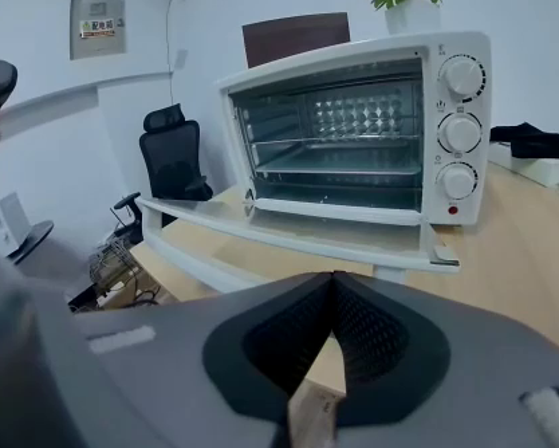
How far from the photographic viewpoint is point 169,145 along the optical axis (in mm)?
1468

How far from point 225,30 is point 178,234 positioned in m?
1.513

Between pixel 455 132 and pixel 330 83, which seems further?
pixel 330 83

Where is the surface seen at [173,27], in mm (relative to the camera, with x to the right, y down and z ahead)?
(-1092, -1632, 1273)

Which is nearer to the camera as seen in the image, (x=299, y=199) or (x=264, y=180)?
(x=299, y=199)

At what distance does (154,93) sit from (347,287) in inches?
83.53

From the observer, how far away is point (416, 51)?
134mm

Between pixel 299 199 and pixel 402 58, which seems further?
pixel 299 199

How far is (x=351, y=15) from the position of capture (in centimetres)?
61.0

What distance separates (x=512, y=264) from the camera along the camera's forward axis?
0.503ft

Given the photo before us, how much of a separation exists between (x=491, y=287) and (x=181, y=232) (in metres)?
0.540

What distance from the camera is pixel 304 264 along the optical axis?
0.289 metres

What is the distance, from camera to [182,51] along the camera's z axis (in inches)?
56.14

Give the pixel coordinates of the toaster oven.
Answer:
(362, 136)

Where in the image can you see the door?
(310, 230)

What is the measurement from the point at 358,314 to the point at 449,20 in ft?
3.700

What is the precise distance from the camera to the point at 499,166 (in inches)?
12.53

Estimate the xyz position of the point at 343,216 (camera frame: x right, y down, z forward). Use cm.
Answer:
(10.3, -1.0, 31.8)

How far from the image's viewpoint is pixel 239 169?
15.95 inches
